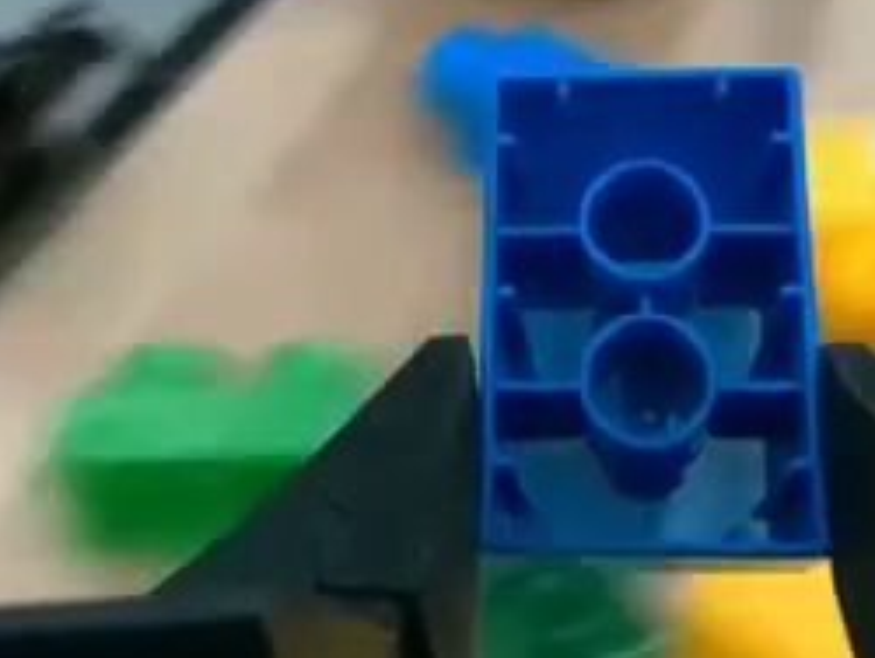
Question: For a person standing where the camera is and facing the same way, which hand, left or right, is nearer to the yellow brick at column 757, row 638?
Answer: right

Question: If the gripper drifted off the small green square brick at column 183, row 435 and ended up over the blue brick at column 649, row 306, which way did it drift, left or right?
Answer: right

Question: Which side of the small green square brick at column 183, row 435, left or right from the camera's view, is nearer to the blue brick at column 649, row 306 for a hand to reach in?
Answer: right

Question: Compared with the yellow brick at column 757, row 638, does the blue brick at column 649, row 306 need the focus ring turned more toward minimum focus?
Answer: yes

